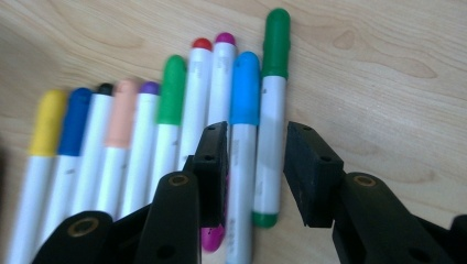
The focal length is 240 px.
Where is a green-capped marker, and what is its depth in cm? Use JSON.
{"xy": [277, 45], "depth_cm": 14.7}
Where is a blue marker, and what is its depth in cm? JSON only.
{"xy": [57, 201], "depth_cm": 15.3}
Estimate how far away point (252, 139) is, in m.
0.144
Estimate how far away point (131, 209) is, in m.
0.146
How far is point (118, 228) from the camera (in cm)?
6.1
